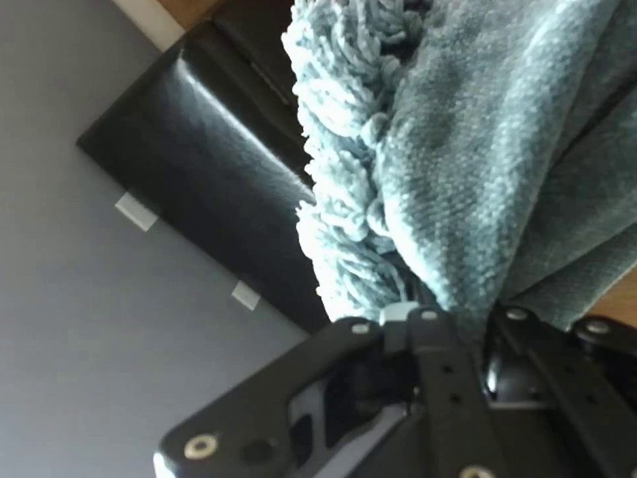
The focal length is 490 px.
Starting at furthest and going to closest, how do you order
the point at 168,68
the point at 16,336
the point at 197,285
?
1. the point at 197,285
2. the point at 16,336
3. the point at 168,68

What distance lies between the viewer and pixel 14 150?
0.867m

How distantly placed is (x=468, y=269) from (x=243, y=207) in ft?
2.603

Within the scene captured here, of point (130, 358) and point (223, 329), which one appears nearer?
point (130, 358)

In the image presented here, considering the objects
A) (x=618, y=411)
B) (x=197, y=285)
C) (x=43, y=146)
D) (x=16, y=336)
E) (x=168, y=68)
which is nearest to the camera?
(x=618, y=411)

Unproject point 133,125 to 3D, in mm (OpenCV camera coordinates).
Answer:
(-304, -189, 836)

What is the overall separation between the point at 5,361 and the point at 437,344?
86.4 centimetres

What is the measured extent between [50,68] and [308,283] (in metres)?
0.634

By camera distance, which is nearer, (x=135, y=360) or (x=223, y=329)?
(x=135, y=360)

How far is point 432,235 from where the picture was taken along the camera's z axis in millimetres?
143

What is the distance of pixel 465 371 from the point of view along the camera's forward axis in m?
0.094

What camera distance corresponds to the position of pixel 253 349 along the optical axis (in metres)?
1.094

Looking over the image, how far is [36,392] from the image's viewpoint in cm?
80.6

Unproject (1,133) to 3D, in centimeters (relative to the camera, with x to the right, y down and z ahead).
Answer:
(-52.6, -17.7, 86.1)

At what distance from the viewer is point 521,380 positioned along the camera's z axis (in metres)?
0.102

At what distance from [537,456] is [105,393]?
0.918 meters

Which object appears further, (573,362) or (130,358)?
(130,358)

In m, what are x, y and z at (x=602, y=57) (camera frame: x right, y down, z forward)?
(0.081, -0.052, 0.133)

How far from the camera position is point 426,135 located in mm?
151

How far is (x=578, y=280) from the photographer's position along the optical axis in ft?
0.510

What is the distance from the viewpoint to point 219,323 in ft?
3.448

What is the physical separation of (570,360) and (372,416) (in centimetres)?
5.0
